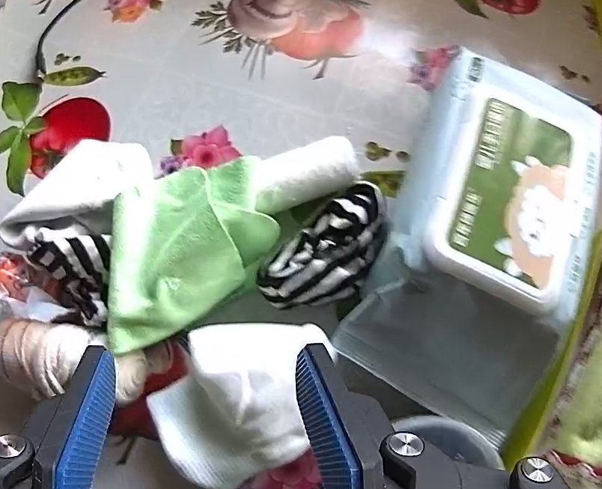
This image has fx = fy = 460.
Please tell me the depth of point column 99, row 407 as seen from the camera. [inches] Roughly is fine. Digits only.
4
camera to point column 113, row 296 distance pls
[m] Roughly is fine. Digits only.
0.19
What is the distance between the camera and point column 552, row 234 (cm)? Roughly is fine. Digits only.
17
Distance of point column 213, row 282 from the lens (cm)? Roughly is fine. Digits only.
21
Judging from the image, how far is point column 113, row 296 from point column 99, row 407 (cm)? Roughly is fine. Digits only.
11
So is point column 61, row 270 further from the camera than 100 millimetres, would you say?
Yes.
